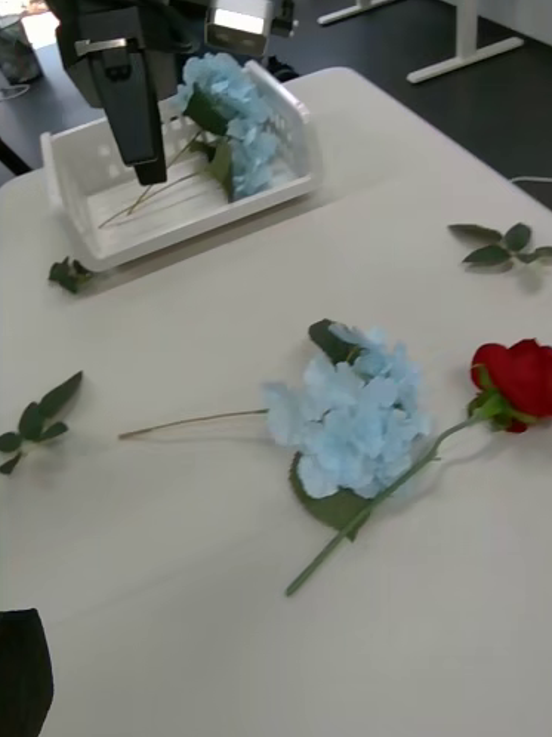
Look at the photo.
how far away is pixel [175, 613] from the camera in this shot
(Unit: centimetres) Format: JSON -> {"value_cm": 48.7}
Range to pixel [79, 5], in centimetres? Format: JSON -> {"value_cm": 31.8}
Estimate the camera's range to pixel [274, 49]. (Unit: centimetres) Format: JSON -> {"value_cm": 316.1}
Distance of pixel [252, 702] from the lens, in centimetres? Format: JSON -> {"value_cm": 43.3}
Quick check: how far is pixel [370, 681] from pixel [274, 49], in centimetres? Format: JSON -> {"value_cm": 339.9}
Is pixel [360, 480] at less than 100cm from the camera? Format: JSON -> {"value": true}
